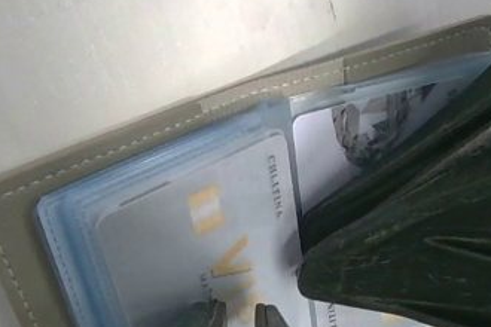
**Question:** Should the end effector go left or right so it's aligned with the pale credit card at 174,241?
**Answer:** Should be left.

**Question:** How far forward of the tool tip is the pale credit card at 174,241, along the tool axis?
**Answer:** Around 1 centimetre to go.

